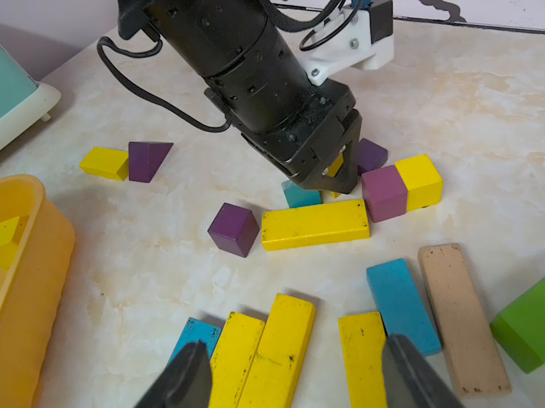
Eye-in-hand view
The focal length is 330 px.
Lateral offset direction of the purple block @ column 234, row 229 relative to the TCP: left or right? left
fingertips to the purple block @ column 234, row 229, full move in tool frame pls Left 53mm, then down 75mm, then forward 161mm
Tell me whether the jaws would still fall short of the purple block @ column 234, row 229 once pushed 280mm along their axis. Nope
